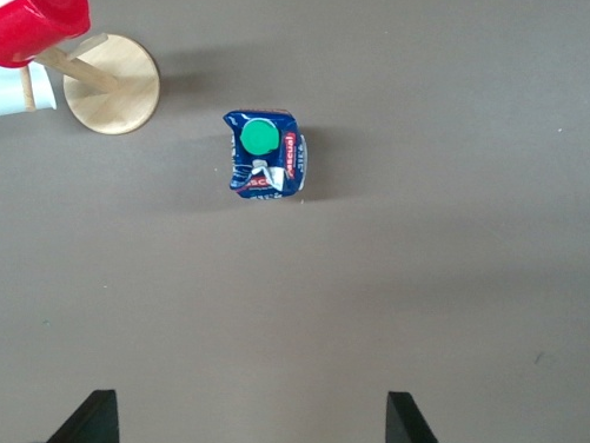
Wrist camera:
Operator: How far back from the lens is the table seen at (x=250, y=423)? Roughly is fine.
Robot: 25 inches
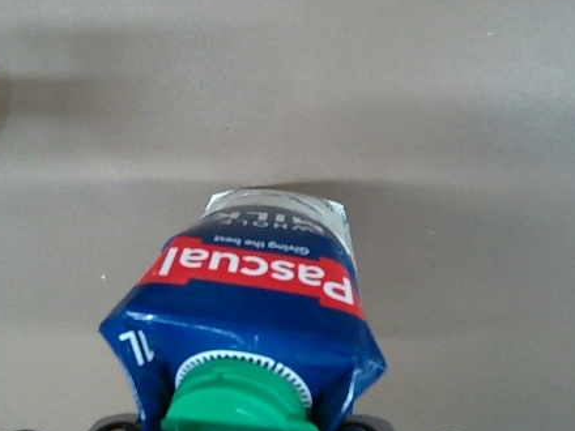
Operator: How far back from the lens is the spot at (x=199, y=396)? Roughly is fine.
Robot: 4 inches
